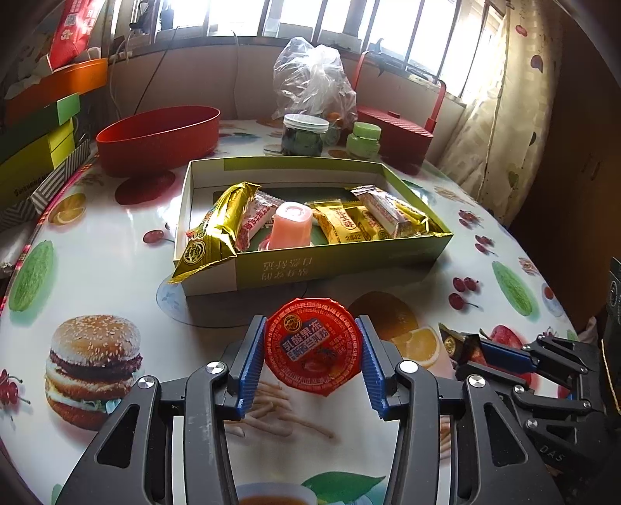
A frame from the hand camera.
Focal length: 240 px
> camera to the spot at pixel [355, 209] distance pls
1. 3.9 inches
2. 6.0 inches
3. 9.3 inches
3.
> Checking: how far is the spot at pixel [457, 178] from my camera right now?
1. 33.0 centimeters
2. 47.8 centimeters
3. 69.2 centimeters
3.
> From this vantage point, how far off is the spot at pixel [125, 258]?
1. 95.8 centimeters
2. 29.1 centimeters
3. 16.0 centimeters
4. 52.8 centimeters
3.
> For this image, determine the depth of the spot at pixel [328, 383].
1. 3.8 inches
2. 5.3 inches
1.
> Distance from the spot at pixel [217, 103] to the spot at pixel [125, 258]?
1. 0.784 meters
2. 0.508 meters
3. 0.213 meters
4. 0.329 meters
2.
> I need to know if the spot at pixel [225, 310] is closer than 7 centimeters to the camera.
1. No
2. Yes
1.
